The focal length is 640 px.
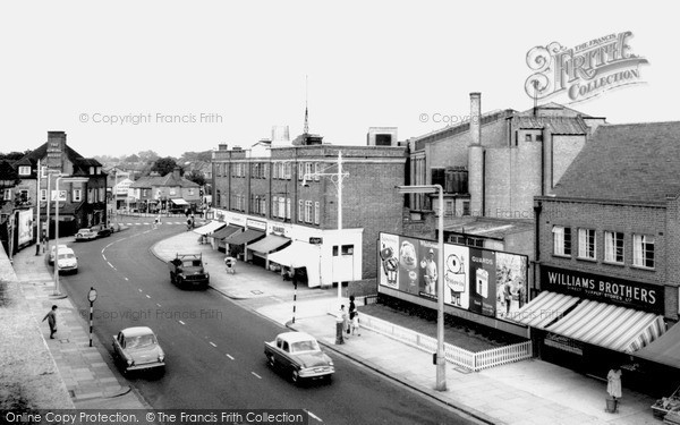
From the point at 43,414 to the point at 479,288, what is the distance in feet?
79.9

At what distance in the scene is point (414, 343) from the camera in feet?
99.3

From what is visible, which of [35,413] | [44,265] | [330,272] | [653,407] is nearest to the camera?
[35,413]

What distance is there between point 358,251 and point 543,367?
22377 millimetres

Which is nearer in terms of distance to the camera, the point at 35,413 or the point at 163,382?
the point at 35,413

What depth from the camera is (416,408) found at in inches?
873

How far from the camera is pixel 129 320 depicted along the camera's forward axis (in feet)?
115

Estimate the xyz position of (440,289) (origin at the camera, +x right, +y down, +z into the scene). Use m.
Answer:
(3.82, 2.93, 24.25)

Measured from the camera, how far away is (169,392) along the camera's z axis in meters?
23.5

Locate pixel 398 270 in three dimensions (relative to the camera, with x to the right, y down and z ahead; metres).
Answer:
(3.45, 3.41, 37.62)

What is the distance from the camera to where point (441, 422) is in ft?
68.3

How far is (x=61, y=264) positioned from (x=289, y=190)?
1888 cm

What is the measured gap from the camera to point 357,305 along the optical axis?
39719 mm

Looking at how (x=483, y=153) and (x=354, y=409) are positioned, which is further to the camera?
(x=483, y=153)

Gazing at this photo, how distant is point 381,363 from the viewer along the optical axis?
90.8 ft

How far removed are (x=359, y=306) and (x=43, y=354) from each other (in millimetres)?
29169

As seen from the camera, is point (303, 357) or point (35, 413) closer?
point (35, 413)

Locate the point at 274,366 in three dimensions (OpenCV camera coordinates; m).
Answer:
(-2.69, 6.36, 26.28)

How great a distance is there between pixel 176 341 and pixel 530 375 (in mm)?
16406

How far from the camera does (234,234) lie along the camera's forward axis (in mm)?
61250

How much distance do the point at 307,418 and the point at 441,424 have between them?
4357 mm

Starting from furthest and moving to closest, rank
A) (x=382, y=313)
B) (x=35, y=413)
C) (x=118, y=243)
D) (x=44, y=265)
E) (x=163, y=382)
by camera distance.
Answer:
(x=118, y=243)
(x=44, y=265)
(x=382, y=313)
(x=163, y=382)
(x=35, y=413)

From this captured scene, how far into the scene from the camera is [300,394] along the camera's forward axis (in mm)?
23406
